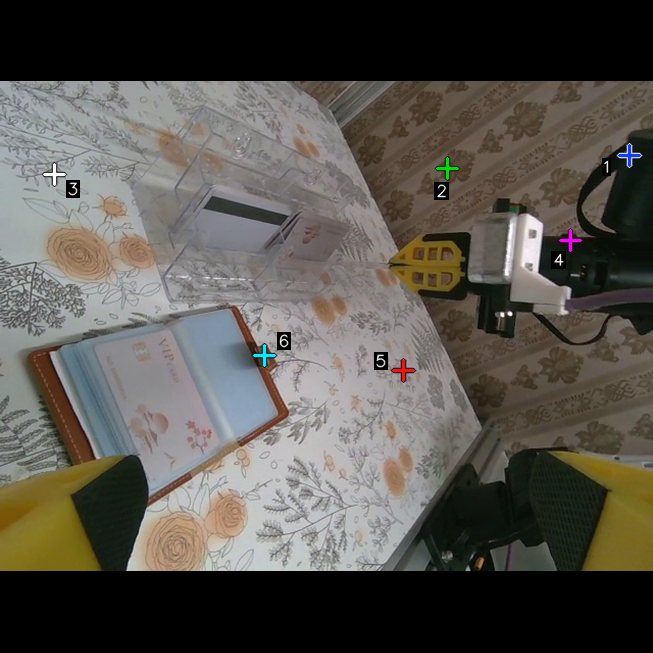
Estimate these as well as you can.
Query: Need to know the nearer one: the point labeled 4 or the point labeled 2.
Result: point labeled 4
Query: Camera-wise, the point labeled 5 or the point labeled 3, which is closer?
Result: point labeled 3
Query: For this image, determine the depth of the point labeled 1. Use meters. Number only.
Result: 0.251
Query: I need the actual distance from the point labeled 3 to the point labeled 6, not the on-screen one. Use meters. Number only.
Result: 0.193
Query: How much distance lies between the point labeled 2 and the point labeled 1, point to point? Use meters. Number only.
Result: 0.572
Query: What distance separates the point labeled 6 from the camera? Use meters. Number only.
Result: 0.322
